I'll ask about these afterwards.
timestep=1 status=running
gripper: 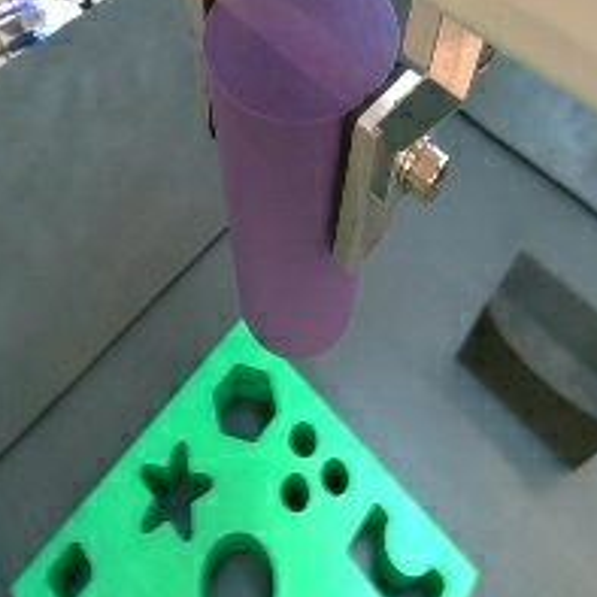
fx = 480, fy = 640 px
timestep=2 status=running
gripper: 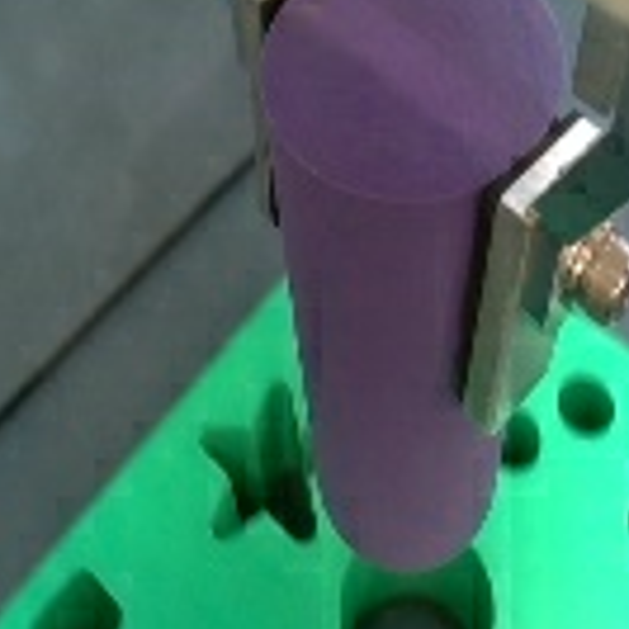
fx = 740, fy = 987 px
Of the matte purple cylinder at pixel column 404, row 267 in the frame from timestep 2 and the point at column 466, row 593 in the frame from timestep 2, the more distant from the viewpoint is the point at column 466, row 593 in the frame from timestep 2.
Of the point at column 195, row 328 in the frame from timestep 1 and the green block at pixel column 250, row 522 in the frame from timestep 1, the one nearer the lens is the green block at pixel column 250, row 522 in the frame from timestep 1.
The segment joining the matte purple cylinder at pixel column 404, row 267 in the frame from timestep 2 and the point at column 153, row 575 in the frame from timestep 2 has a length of 17.7 centimetres.
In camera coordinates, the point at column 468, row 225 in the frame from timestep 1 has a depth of 54.7 centimetres.
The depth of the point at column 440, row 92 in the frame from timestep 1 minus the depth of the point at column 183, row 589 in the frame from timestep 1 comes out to -22.4 centimetres.
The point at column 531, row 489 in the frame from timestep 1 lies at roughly 43.0 centimetres from the camera.
